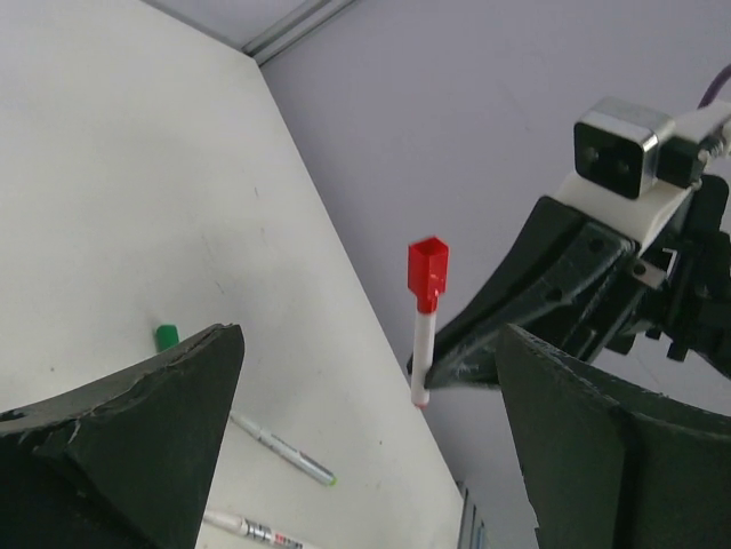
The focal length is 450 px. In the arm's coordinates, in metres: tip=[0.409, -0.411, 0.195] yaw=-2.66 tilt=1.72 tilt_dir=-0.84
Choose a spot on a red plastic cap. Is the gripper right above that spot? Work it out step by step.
Red plastic cap: pixel (427, 254)
Going straight down, the gripper lands at: (46, 479)
Gap right in the picture ~ 0.006 m
Gap up in the picture ~ 0.040 m
Picture right, in the arm's axes = (cos(yaw), sin(yaw)) = (cos(-2.66), sin(-2.66)) = (-0.886, -0.463)
Picture up, in the arm's axes = (-sin(yaw), cos(yaw)) = (0.463, -0.886)
Move = gap right * picture right + gap up * picture up = 0.006 * (-0.886, -0.463) + 0.040 * (0.463, -0.886) = (0.013, -0.038) m
Goal = tip + move = (0.409, -0.411) + (0.013, -0.038) = (0.422, -0.449) m
Distance to move = sqrt(0.013**2 + (-0.038)**2) = 0.040 m
Lined up (within 0.02 m)? 0.040 >= 0.02, so no
